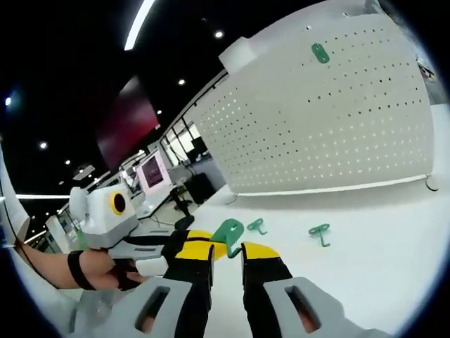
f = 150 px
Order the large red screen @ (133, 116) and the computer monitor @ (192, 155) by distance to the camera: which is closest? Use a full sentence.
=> For the large red screen @ (133, 116) versus the computer monitor @ (192, 155), closer to the camera is the large red screen.
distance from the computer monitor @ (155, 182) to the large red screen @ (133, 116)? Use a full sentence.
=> The distance of the computer monitor @ (155, 182) from the large red screen @ (133, 116) is about 42.5 cm.
